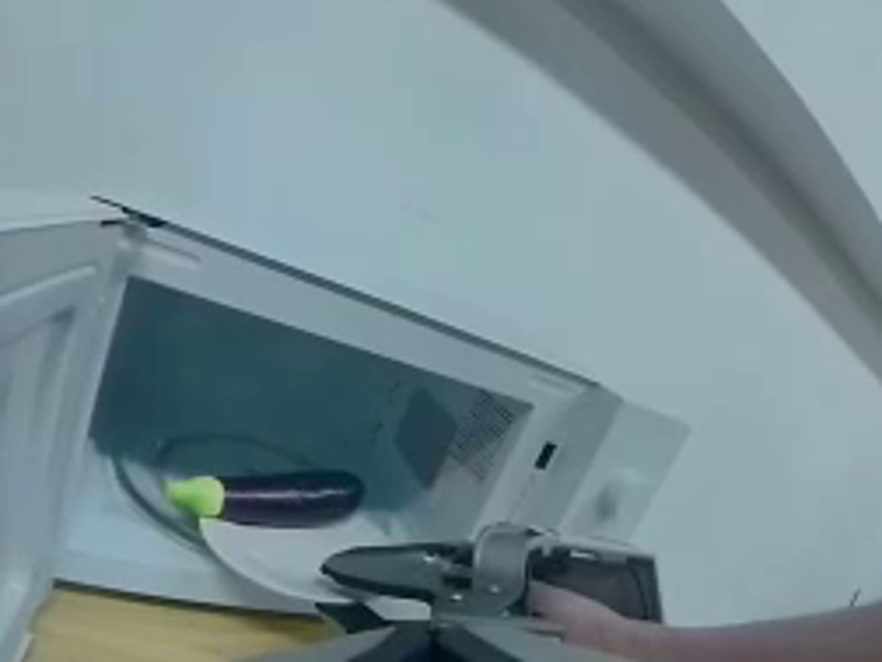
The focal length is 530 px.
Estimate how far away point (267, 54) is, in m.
0.498
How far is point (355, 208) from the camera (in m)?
0.591
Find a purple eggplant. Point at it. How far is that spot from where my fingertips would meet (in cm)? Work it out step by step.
Where the fingertips would meet: at (465, 620), depth: about 11.0 cm
Purple eggplant: at (267, 499), depth: about 39.1 cm
Ahead = object depth - fingertip depth = 39.1 - 11.0 = 28.1 cm
Right of the fingertips: about -13.2 cm
Down from the fingertips: about 4.1 cm
Straight-line distance = sqrt(ahead^2 + right^2 + down^2) = sqrt(28.1^2 + (-13.2)^2 + 4.1^2) = 31.3 cm
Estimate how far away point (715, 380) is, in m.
0.950
